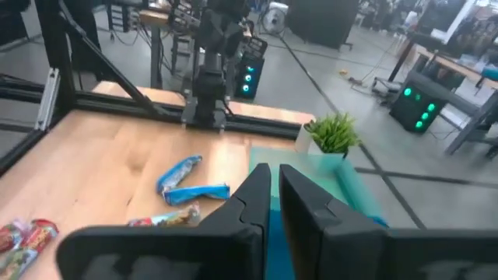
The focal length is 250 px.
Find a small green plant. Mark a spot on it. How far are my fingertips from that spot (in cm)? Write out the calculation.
Where the fingertips would meet: pixel (272, 181), depth ≈ 10.9 cm
Small green plant: pixel (331, 131), depth ≈ 63.4 cm
Forward = object depth - fingertip depth = 63.4 - 10.9 = 52.5 cm
Right of the fingertips ≈ 19.8 cm
Down from the fingertips ≈ -3.7 cm
Distance = √(forward² + right² + down²) = √(52.5² + 19.8² + (-3.7)²) = 56.2 cm
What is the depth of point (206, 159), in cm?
64.0
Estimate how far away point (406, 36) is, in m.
4.781
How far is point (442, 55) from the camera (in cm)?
396.7
